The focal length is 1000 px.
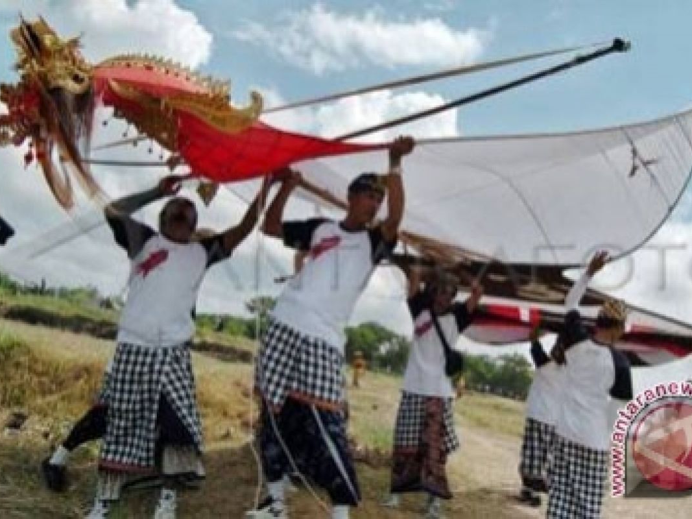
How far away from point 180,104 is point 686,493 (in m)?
5.40

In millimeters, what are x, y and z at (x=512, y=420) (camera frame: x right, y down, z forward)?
(2111, 2041, 12601)

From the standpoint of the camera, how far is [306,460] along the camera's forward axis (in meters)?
4.51

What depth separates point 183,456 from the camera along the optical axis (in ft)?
16.8

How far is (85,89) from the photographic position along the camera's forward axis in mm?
4790

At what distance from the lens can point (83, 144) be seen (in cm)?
490

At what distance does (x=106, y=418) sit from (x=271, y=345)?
1.14 metres

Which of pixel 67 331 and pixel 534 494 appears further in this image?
pixel 67 331

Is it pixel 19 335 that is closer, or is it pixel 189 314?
pixel 189 314

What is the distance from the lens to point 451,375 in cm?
611

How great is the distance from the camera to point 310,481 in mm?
5117

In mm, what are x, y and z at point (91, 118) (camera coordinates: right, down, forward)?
(-1246, -692, 4911)

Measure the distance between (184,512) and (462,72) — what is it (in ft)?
8.79

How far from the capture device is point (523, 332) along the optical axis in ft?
23.6

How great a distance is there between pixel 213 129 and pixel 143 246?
697 mm

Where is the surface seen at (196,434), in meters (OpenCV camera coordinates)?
(-0.76, 0.89, 5.10)

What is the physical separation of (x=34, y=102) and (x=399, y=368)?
29.9 ft

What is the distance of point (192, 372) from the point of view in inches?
205

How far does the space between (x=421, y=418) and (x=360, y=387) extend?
230 inches

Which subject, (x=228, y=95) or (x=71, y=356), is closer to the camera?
(x=228, y=95)

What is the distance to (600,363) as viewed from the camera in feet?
18.2

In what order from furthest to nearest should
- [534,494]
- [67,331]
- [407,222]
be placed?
[67,331] > [534,494] > [407,222]

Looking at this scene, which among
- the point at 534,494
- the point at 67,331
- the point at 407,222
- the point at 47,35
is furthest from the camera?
the point at 67,331
